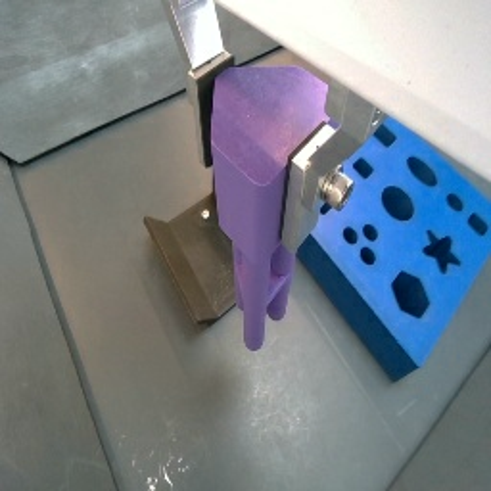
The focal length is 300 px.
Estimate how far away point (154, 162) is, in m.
0.438
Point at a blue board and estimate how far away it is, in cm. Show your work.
Position in the image: (413, 236)
Edges: (341, 309), (463, 179)
Apparent size = √((463 − 341)² + (309 − 179)²) = 178 px
Physical size ≈ 22.9 cm
Distance from the camera = focal length × physical size ÷ apparent size = 300 × 22.9 ÷ 178 = 38.6 cm
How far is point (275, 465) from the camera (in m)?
0.297
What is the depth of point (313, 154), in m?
0.107
